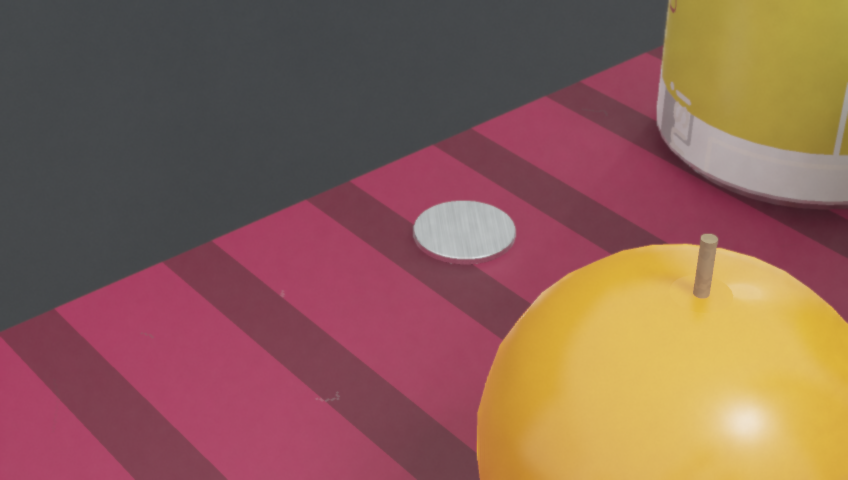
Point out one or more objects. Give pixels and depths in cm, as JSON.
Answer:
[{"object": "coin", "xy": [464, 232], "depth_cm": 32.9}]

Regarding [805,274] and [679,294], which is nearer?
[679,294]

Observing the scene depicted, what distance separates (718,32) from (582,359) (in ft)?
0.471

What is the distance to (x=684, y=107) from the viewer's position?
346 mm

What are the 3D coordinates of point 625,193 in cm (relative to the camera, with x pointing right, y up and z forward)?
(5.0, 1.2, 34.7)

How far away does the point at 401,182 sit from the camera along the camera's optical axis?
0.351 meters

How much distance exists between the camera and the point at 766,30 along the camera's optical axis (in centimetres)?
31.7

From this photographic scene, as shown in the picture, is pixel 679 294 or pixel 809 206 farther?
pixel 809 206

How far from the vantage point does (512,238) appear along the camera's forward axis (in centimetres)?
32.7

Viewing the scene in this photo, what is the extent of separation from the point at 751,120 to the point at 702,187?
0.085ft

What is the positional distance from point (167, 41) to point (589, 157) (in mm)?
298

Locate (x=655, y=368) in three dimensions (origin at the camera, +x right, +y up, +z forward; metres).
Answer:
(0.033, -0.019, 0.202)

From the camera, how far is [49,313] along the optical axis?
30.7 cm

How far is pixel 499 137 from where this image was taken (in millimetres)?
369

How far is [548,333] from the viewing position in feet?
0.706

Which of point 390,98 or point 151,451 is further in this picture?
point 390,98

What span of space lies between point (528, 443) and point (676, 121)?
16.1 cm

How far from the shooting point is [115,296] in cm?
31.2
